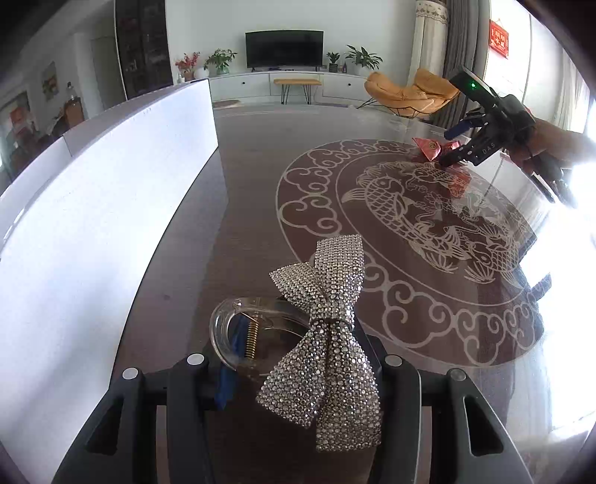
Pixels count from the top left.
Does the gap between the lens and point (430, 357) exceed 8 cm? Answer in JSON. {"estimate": true}
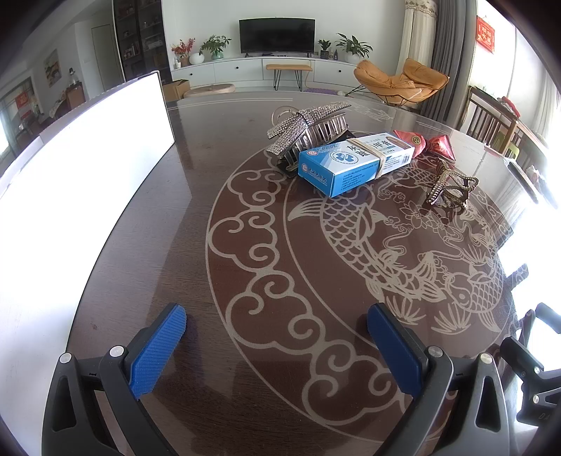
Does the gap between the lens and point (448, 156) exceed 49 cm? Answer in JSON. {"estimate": false}
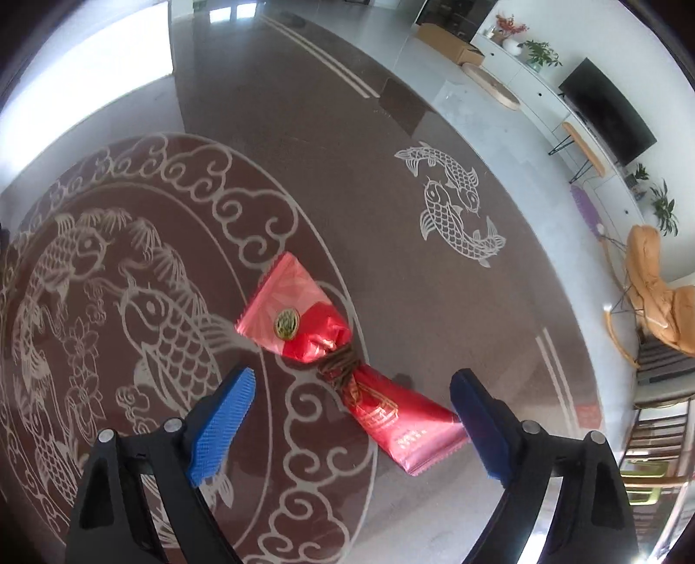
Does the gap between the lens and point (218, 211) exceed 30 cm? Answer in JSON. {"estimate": false}
